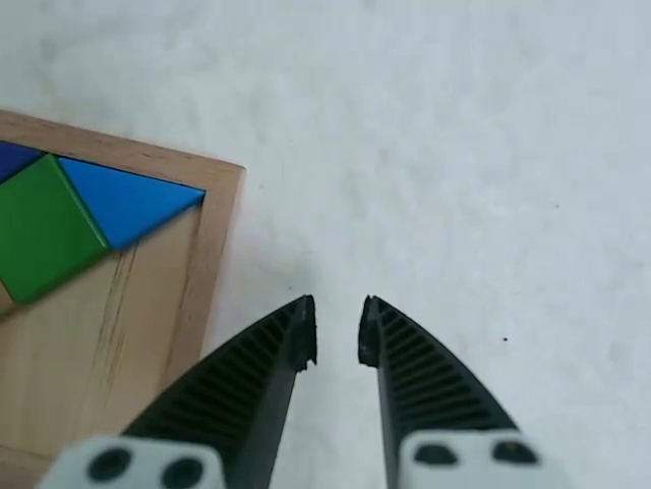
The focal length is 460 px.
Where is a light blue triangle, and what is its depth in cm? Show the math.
Position in the image: (127, 199)
Edges: (114, 247), (132, 173)
Size in pixels = sqrt((132 - 114)^2 + (247 - 173)^2) = 76 px
True size: about 2.4 cm
Distance = focal length * true size / size in pixels = 460 * 2.4 / 76 = 14.5 cm
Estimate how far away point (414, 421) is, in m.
0.083
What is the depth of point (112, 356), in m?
0.151
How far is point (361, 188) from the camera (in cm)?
15.0
